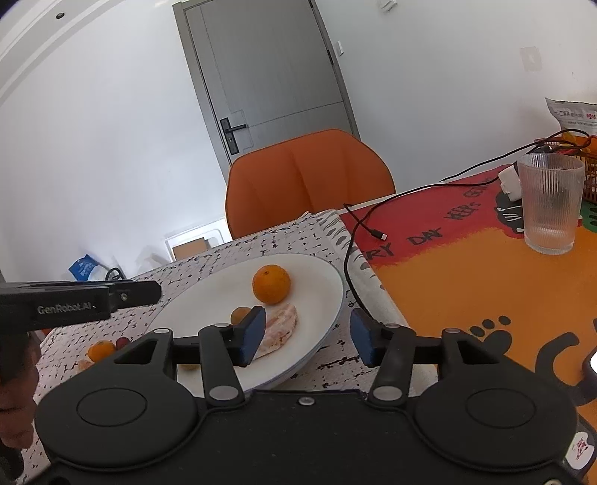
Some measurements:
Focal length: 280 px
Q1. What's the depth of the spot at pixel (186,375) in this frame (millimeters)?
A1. approximately 202 millimeters

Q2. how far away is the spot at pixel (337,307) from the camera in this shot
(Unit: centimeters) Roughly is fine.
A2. approximately 20 centimeters

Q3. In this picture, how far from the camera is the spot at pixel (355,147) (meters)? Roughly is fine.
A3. approximately 0.78 meters

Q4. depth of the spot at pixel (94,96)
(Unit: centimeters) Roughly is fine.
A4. approximately 128 centimeters

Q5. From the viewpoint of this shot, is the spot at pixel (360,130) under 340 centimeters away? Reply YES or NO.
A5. YES

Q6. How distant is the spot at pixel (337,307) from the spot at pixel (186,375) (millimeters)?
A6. approximately 140 millimeters

